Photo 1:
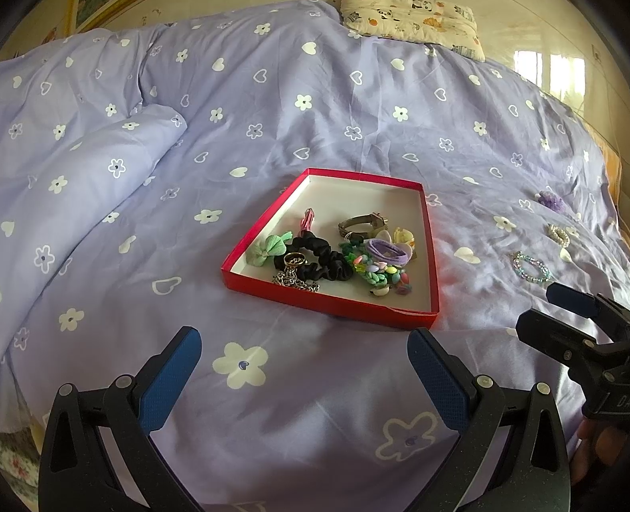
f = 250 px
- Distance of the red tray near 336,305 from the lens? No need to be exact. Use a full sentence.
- From the look of it, the red tray near 336,305 is 0.21 m from the camera.
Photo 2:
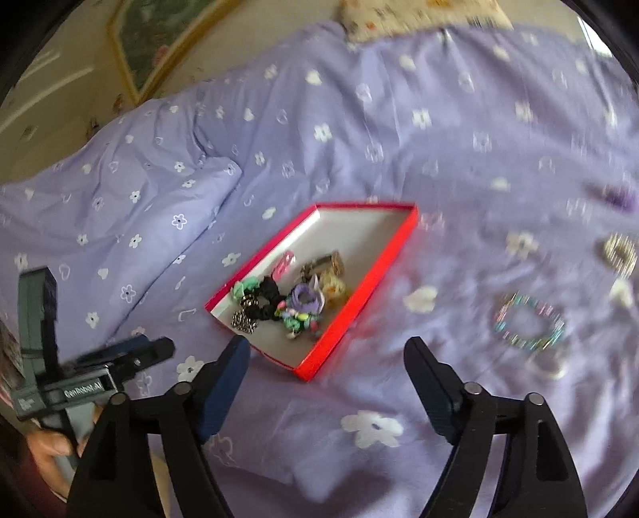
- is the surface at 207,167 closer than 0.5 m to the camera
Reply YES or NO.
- NO
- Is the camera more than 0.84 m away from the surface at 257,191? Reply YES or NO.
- NO
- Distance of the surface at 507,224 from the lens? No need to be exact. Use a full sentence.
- Relative to the camera, the surface at 507,224 sits at a depth of 0.25 m.
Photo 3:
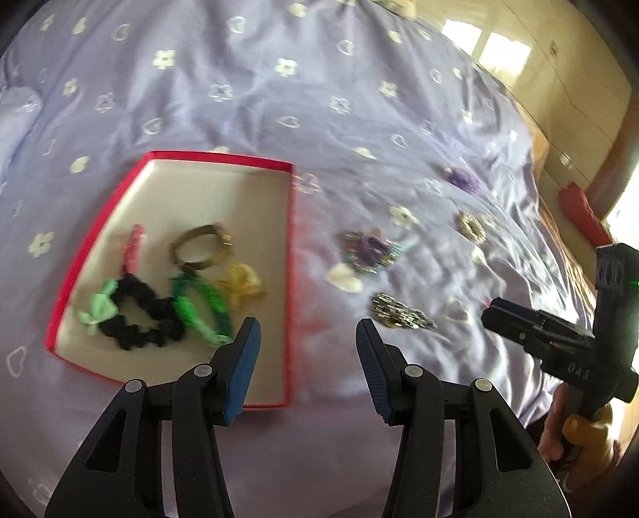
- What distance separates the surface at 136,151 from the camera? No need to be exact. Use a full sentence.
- The z-distance from the camera to the surface at 136,151 is 0.28 m.
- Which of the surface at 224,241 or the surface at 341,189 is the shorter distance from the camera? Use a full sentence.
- Comparing the surface at 224,241 with the surface at 341,189, the nearer to the camera is the surface at 224,241.
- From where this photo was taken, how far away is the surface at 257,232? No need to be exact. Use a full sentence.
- From the look of it, the surface at 257,232 is 0.26 m from the camera.
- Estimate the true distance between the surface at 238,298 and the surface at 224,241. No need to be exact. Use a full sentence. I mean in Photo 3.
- A string stretched from the surface at 238,298 to the surface at 224,241 would measure 0.06 m.
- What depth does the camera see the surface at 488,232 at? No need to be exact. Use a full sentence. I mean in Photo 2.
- From where the picture was taken, the surface at 488,232 is about 0.26 m away.
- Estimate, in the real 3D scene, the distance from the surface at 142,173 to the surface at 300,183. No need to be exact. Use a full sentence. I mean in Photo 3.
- Taking depth into account, the surface at 142,173 and the surface at 300,183 are 0.22 m apart.
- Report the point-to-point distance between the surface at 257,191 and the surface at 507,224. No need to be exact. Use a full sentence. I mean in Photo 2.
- A straight line from the surface at 257,191 to the surface at 507,224 would be 0.62 m long.
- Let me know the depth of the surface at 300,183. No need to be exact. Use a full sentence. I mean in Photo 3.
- From the look of it, the surface at 300,183 is 0.33 m from the camera.
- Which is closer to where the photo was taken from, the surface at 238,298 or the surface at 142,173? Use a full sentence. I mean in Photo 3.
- Of the two, the surface at 238,298 and the surface at 142,173, the one nearest the camera is the surface at 238,298.
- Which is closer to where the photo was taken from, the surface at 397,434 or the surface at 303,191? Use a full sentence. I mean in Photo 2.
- Of the surface at 397,434 and the surface at 303,191, the camera is closer to the surface at 397,434.
